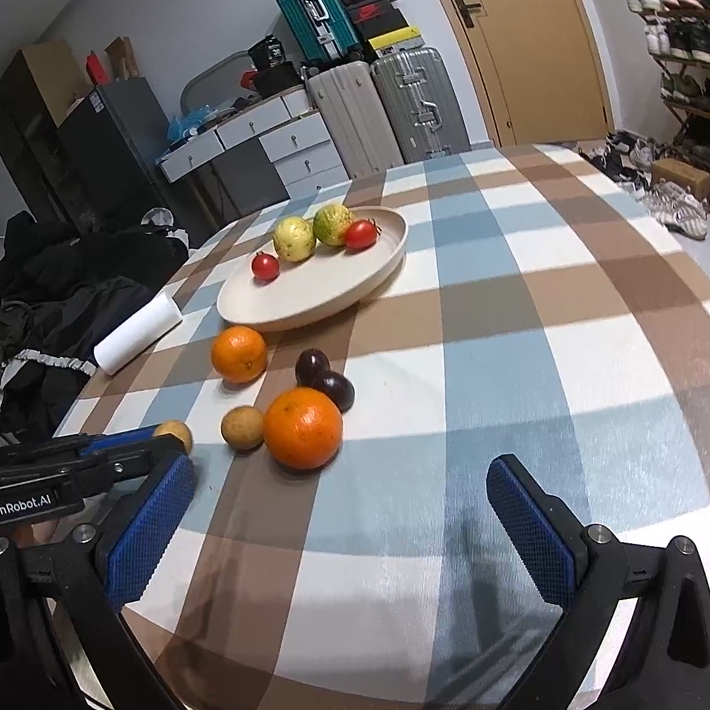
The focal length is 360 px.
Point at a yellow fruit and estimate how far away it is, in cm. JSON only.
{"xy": [242, 426], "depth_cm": 20.0}
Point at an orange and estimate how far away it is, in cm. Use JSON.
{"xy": [302, 426], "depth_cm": 16.8}
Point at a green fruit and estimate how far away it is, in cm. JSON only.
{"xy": [293, 235], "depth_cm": 35.3}
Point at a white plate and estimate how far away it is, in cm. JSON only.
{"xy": [316, 287], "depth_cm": 32.5}
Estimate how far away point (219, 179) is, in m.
2.095
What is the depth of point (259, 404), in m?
0.242
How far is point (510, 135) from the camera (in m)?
1.728
